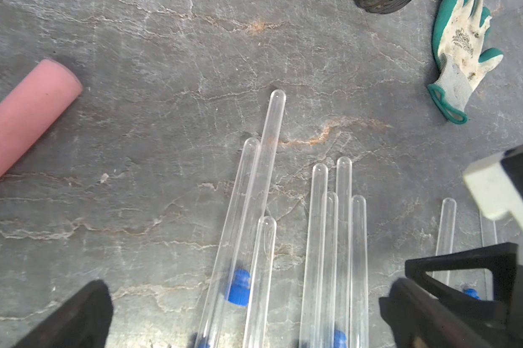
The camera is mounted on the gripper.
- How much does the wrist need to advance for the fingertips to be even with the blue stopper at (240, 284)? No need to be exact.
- approx. 7 cm
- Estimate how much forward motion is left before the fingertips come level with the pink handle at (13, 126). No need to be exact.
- approx. 7 cm
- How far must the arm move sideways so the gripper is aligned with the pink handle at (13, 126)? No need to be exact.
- left 12 cm
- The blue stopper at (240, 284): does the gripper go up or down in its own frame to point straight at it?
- down
